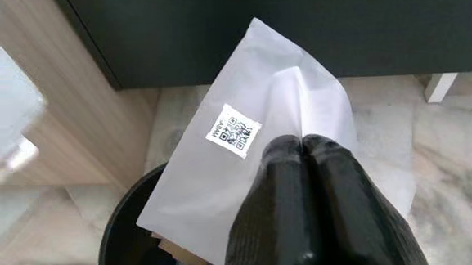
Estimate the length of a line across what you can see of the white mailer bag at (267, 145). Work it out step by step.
True size ≈ 9.1 cm
Opposite edges: (198, 256), (319, 63)
Apparent size = √((319 - 198)² + (256 - 63)²) = 228 px
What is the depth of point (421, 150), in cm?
84.2
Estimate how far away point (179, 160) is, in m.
0.115
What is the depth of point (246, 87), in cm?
12.4
